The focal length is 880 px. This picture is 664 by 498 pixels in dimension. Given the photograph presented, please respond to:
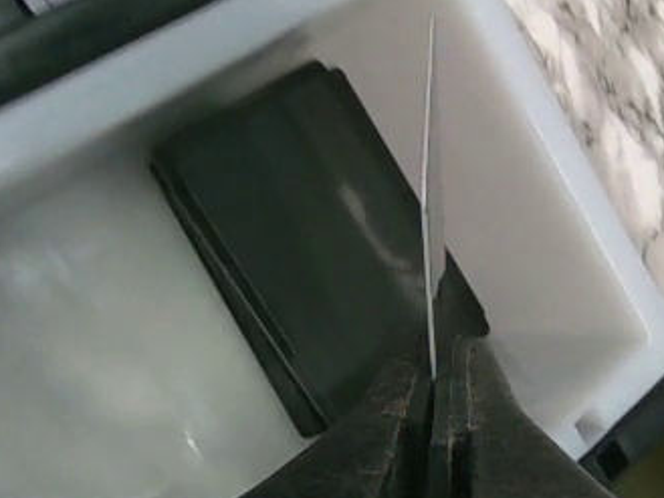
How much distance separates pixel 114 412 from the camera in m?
0.23

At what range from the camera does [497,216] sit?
0.22 metres

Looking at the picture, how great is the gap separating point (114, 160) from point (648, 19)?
0.19 meters

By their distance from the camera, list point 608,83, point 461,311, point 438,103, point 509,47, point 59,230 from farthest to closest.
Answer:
point 608,83 > point 461,311 > point 59,230 > point 438,103 > point 509,47

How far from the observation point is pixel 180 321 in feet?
0.78

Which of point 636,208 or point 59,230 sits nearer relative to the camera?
point 59,230

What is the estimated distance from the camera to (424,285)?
0.25 m

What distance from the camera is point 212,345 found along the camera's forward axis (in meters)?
0.24

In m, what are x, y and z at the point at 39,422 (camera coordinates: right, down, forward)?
(-0.069, 0.042, 0.225)

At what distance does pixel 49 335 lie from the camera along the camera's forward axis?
0.23 m

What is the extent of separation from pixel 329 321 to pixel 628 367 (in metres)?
0.09

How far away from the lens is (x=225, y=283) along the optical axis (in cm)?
23.8

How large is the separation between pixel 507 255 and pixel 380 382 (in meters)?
0.11

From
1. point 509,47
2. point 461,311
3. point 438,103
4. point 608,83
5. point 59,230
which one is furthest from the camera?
point 608,83

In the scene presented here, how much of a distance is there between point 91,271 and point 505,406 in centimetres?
14.9

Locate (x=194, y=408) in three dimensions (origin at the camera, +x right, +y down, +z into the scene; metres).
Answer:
(-0.034, 0.041, 0.237)

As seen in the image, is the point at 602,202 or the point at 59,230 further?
the point at 59,230

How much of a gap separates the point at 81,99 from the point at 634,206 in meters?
0.20

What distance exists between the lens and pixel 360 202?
246 millimetres

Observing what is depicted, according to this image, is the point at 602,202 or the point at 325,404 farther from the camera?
the point at 325,404

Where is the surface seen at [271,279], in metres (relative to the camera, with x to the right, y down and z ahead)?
(-0.015, 0.008, 0.239)

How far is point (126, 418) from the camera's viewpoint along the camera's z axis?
0.759 ft

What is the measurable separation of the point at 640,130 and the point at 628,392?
136mm
